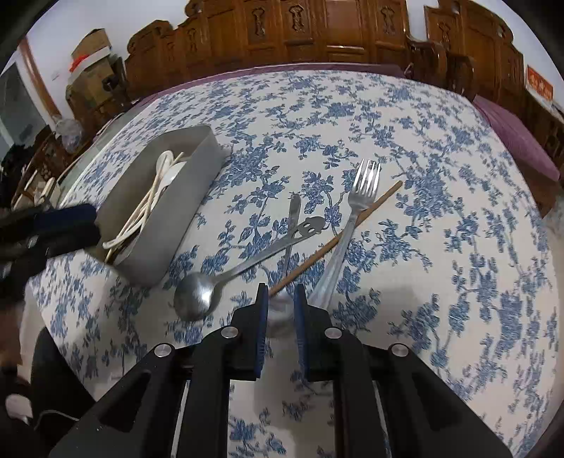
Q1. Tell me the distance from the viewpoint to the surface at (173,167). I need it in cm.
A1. Its depth is about 25.6 centimeters.

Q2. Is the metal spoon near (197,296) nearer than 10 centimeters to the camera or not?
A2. No

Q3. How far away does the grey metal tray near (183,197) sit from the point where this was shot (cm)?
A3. 21.4 centimeters from the camera.

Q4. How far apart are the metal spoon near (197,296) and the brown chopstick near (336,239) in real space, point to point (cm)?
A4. That's roughly 13.6 centimeters.

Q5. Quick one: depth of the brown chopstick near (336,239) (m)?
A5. It's about 0.190 meters away.

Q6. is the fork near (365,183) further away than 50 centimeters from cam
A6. No

